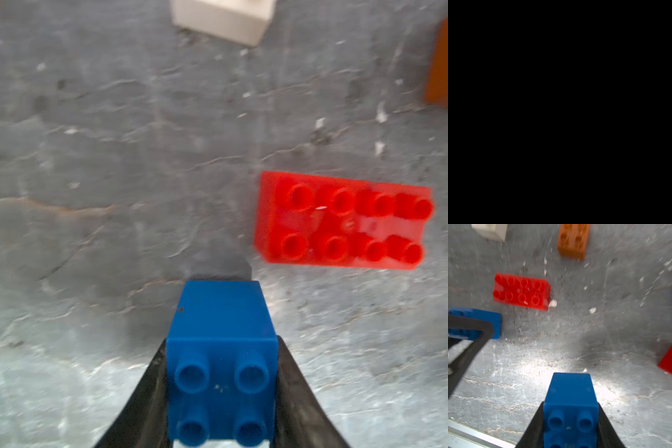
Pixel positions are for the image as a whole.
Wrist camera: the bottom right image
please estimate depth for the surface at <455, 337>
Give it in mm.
141 mm.
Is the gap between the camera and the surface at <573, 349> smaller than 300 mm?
Yes.
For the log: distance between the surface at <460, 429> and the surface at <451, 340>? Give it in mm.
138 mm.
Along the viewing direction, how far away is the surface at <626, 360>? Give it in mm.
148 mm.
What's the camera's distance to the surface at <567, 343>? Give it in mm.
163 mm.
